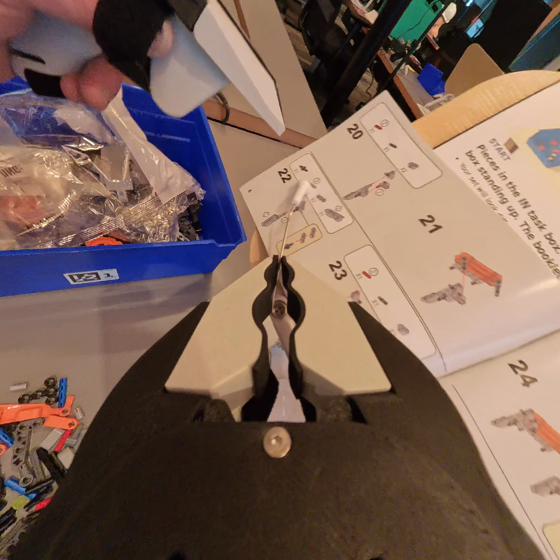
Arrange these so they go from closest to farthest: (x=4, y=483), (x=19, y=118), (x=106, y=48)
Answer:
(x=106, y=48) < (x=4, y=483) < (x=19, y=118)

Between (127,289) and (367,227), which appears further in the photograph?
(127,289)

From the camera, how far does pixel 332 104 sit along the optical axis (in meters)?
0.743

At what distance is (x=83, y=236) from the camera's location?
23.5 centimetres

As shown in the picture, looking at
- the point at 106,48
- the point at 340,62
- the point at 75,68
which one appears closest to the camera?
the point at 106,48

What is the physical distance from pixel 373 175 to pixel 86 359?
0.997 feet

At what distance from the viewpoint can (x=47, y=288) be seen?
0.760 ft

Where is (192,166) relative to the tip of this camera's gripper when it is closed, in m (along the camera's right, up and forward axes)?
(-0.129, 0.152, 0.192)

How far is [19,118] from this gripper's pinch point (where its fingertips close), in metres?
0.273

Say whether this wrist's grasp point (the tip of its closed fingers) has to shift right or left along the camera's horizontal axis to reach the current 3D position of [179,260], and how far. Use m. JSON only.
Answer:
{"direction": "left", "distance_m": 0.109}

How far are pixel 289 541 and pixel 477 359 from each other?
13.6cm

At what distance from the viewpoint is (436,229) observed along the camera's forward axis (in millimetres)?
134

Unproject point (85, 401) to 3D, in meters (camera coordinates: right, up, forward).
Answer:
(-0.183, -0.114, 0.220)

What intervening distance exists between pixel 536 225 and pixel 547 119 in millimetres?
65

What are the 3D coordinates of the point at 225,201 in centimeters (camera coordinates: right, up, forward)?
(-6.5, 9.3, 27.9)

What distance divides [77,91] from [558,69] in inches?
306.27

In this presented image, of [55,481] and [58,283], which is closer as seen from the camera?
[55,481]

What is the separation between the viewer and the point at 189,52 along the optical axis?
4.83 inches

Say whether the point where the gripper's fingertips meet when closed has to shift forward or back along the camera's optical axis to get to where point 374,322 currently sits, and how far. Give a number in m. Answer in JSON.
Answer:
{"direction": "back", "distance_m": 0.067}

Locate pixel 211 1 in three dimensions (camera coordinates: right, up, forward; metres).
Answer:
(-0.031, 0.126, 0.106)

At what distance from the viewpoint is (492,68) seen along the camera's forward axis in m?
1.212

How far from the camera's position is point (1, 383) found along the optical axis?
201 mm

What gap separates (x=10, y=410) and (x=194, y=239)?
0.783 feet

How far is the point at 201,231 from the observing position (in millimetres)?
341

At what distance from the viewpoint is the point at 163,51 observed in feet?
0.392

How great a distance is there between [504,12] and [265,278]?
1.967 metres

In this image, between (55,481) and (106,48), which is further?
(55,481)
